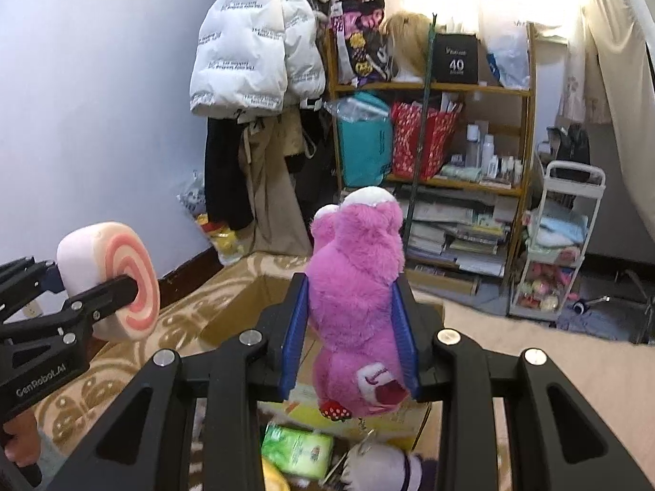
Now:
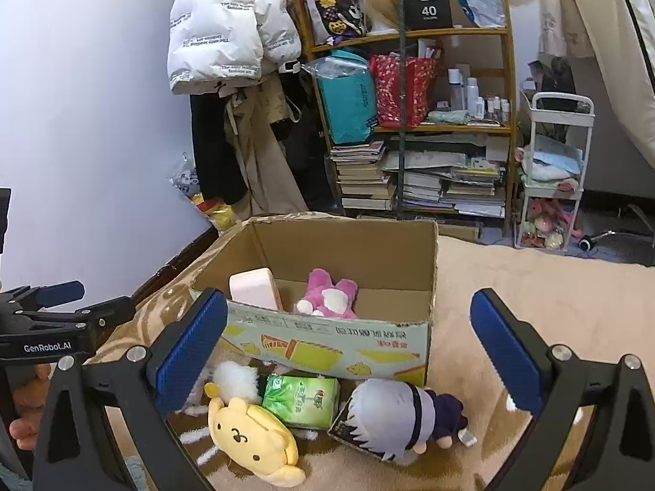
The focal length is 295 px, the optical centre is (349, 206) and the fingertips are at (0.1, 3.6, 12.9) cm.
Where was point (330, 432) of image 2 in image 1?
[324, 484]
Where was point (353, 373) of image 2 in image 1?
[348, 434]
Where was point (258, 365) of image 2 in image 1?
[258, 413]
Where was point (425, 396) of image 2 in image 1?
[414, 461]
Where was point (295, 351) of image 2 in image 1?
[296, 409]
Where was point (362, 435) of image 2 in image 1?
[354, 489]
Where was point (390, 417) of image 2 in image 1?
[381, 476]
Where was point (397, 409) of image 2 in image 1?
[388, 471]
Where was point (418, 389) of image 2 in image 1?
[408, 455]
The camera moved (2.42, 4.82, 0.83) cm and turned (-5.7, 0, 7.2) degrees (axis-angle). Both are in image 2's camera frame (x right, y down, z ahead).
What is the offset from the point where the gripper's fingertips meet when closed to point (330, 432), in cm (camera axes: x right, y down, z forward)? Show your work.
In image 1: (324, 484)
Lens distortion: too large to triangulate
Estimated depth: about 20.3 cm
Right of the camera: about -1.6 cm
Down from the camera: about 19.8 cm
From the fingertips = (right, down, depth) - fingertips = (-1.6, 19.8, 20.3) - (0.1, 3.6, 12.9) = (-1.7, 16.2, 7.4) cm
Between the fingers? no
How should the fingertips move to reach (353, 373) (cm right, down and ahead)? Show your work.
In image 1: (348, 434)
Lens distortion: too large to triangulate
Estimated depth: about 25.9 cm
Right of the camera: about 0.4 cm
Down from the camera: about 16.5 cm
From the fingertips = (right, down, depth) - fingertips = (0.4, 16.5, 25.9) - (0.1, 3.6, 12.9) = (0.3, 12.9, 13.0) cm
Between the fingers? no
